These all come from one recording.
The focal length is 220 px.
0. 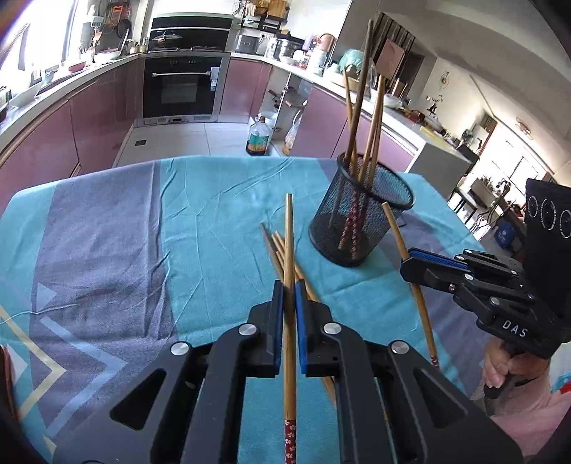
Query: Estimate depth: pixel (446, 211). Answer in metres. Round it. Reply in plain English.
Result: It's 0.44 meters away.
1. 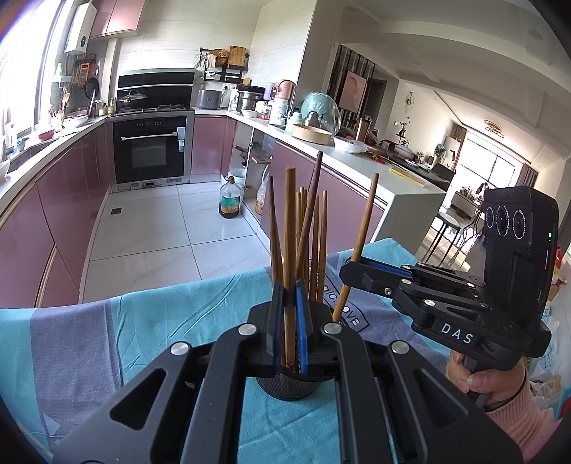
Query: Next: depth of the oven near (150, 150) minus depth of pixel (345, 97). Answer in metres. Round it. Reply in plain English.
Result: I'd say -1.33 meters.
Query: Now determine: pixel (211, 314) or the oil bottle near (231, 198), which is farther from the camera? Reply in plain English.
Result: It's the oil bottle near (231, 198).
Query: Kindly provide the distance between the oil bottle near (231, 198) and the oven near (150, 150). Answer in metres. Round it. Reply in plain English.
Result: That's roughly 1.01 meters.
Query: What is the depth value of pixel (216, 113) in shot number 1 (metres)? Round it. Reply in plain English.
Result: I'd estimate 1.83 meters.
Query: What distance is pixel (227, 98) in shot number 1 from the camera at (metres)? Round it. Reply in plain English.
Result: I'd say 2.05 meters.
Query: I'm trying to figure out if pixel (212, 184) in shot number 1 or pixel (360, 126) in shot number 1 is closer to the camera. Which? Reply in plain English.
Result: I'd say pixel (360, 126) in shot number 1.
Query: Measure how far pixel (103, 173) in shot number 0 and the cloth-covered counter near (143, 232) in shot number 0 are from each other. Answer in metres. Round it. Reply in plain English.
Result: ~0.13 meters
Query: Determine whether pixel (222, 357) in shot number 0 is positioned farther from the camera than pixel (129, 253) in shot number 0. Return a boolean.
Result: false
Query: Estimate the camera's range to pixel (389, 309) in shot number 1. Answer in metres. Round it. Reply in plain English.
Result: Around 0.38 meters.
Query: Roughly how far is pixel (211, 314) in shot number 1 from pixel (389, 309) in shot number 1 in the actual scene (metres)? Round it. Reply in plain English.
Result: Around 0.33 meters.
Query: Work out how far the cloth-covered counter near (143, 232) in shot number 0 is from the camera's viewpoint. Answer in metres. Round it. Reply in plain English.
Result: Estimated at 0.19 meters.
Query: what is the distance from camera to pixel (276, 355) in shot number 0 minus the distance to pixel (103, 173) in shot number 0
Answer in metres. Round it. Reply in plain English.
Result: -0.14 meters.
